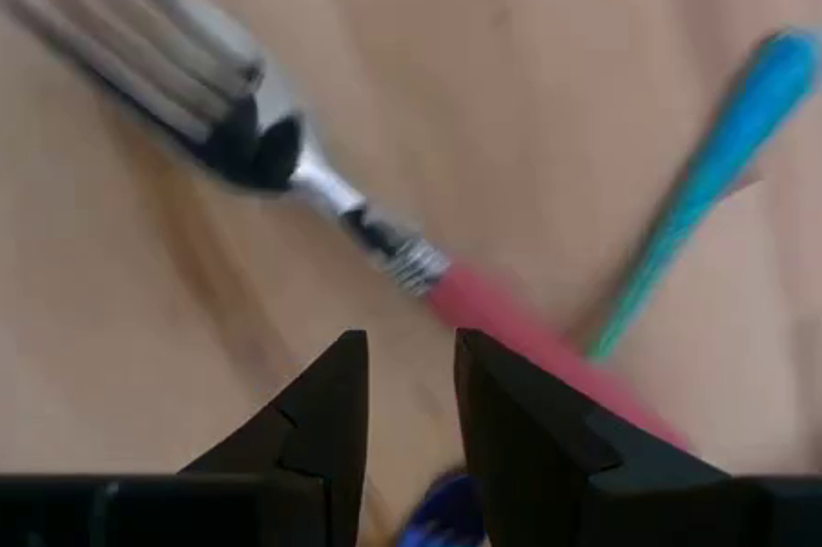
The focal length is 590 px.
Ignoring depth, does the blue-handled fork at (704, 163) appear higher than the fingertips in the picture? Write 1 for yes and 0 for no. 1
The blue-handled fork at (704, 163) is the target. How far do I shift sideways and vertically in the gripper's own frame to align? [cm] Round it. 8cm to the right; 2cm up
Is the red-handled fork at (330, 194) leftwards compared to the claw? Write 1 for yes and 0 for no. 1
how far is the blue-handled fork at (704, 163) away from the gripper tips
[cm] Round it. 10cm
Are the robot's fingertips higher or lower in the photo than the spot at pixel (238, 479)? higher
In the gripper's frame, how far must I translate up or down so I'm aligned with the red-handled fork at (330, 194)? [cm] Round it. 2cm up
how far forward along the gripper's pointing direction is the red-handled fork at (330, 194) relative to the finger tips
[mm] 30mm
